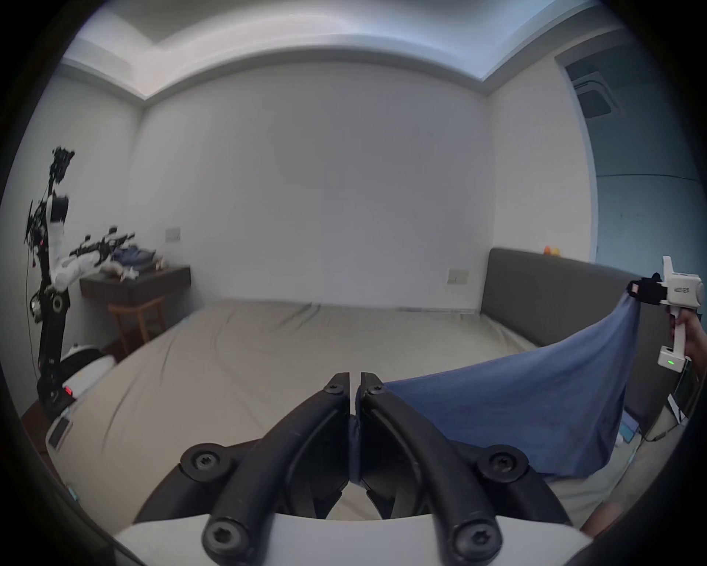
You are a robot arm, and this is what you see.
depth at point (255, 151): 112 centimeters.
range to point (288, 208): 123 centimeters.
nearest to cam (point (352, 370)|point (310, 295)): Point (352, 370).
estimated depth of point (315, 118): 110 centimeters.
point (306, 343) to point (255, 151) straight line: 126 centimeters.
